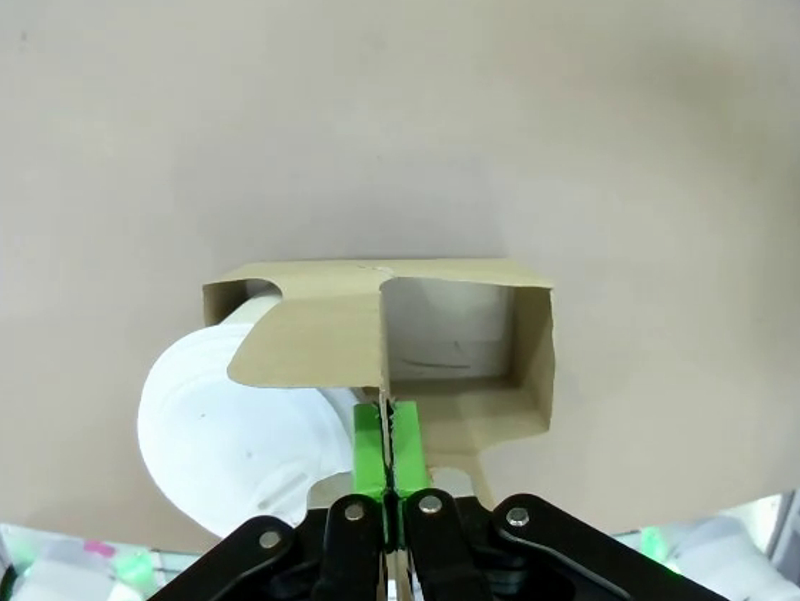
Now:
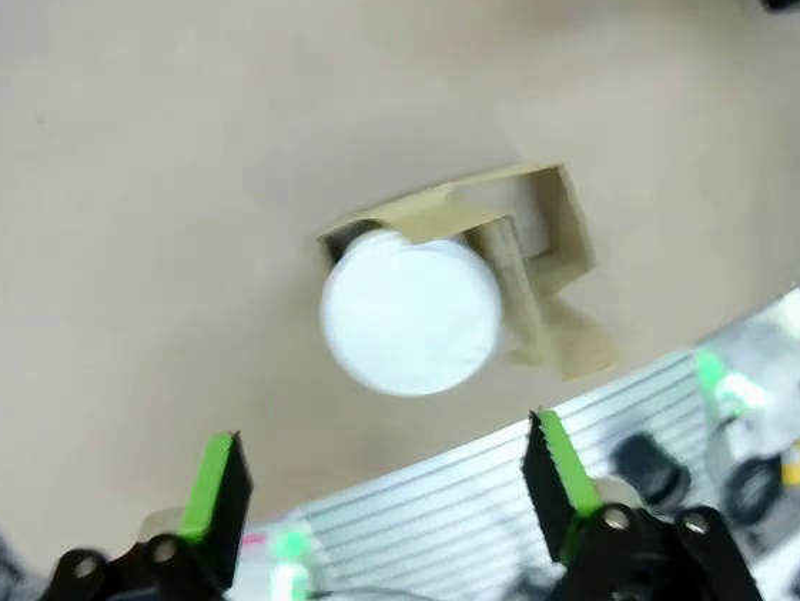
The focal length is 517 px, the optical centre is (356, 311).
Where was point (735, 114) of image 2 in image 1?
[783, 283]
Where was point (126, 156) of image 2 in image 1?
[80, 95]
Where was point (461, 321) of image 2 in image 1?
[306, 434]
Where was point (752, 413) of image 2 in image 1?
out of view
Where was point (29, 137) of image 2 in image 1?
[4, 44]
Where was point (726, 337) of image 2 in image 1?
[683, 523]
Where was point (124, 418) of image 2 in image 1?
out of view
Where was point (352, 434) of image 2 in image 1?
hidden
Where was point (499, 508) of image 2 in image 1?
out of view
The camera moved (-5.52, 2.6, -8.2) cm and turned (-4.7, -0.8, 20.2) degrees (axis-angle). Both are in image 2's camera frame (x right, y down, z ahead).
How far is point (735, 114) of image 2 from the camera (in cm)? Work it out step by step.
Match in image 1: (783, 283)
Lens distortion: too large to triangulate
Depth ~ 40.7 cm
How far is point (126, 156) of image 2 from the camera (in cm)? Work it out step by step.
Match in image 1: (80, 95)
Lens distortion: too large to triangulate
Depth ~ 40.8 cm
